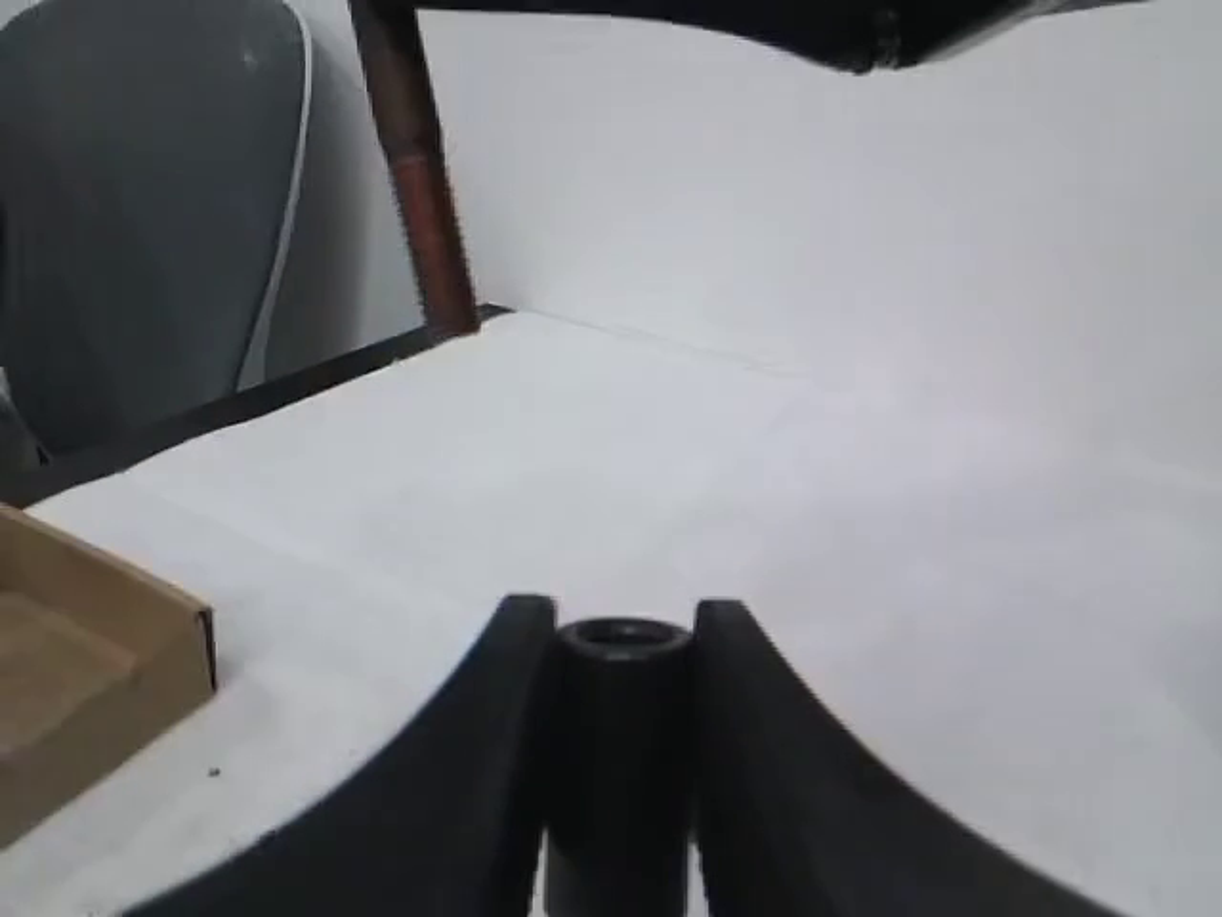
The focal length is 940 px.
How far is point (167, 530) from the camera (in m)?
0.50
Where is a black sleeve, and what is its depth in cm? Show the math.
Position in the image: (621, 747)
Edge pixels: (548, 767), (692, 767)
Size in pixels = 692 - 548 = 144 px
True size ≈ 1.6 cm
Distance = focal length × true size / size in pixels = 940 × 1.6 / 144 = 10.4 cm
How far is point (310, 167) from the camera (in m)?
0.95
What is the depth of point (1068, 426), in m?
0.62
